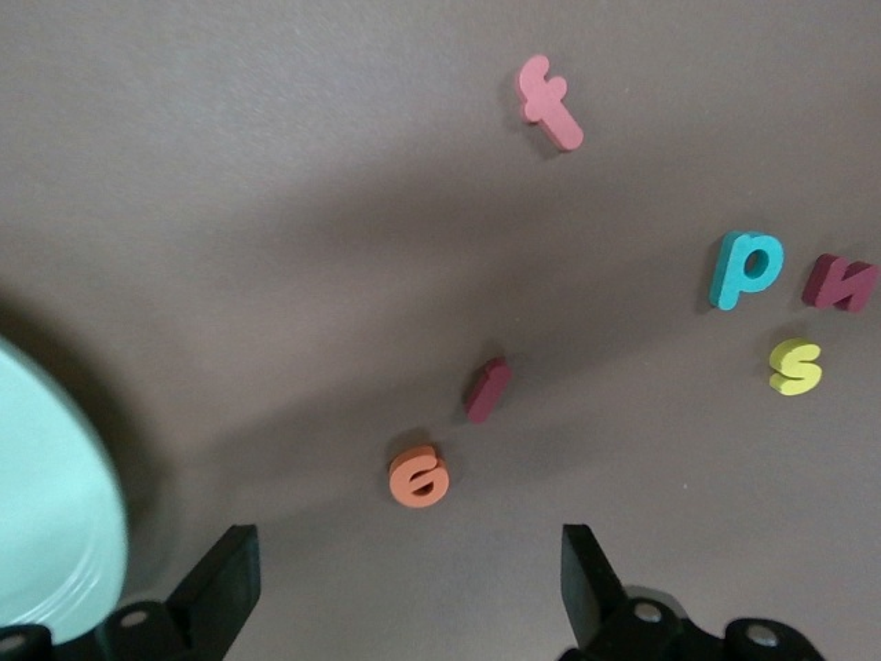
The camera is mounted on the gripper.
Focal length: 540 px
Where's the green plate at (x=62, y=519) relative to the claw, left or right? Left
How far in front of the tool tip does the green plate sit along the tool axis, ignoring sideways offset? Roughly 3.8 cm
